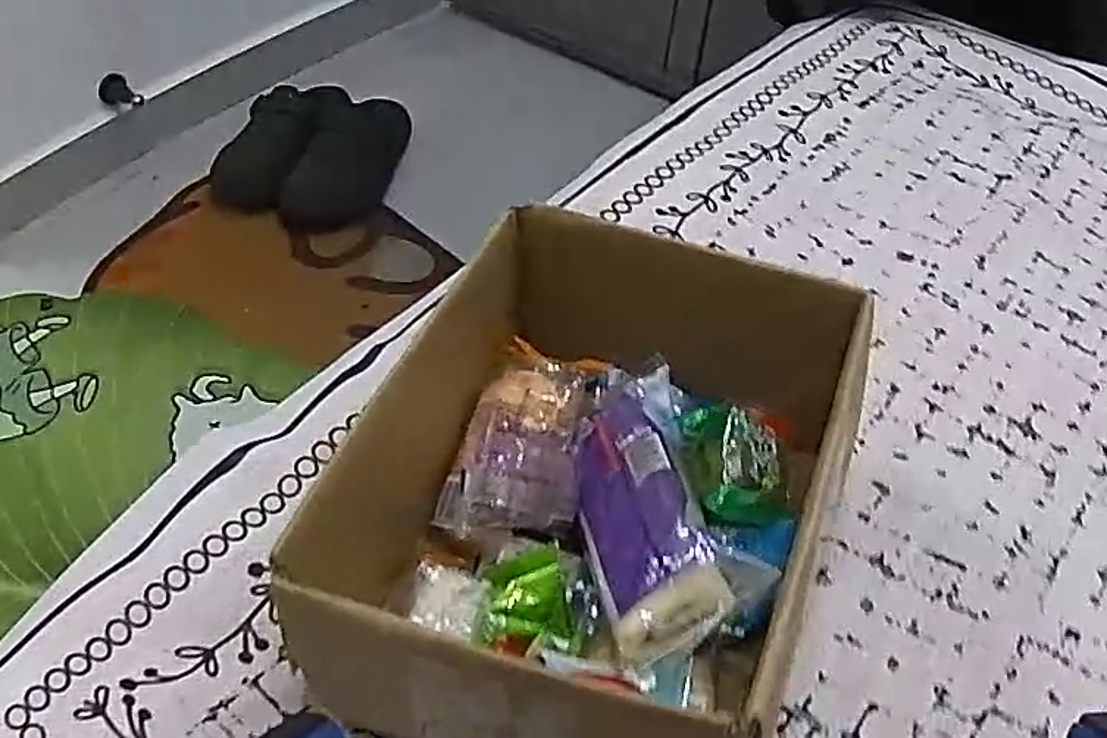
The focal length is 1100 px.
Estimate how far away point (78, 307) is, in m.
1.09
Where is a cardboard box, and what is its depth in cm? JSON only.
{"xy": [754, 334], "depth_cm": 44.3}
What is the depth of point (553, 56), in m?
1.62
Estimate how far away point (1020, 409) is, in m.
0.53
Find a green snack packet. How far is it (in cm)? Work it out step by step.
Position in the image: (729, 459)
Endpoints: (733, 405), (733, 524)
Apparent span = 524 - 405 = 119 px
Physical span ≈ 4.6 cm
Distance = focal length * physical span / apparent span = 1100 * 4.6 / 119 = 42.5 cm
